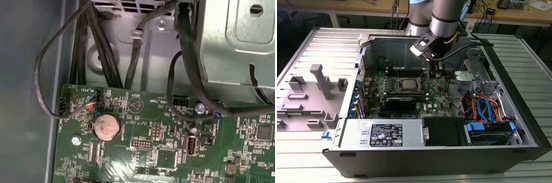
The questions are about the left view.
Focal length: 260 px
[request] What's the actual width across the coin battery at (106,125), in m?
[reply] 0.021 m
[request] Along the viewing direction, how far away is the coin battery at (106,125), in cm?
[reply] 19.9 cm
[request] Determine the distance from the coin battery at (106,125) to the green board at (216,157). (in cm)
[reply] 9.0 cm
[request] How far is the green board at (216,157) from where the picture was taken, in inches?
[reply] 8.0 in
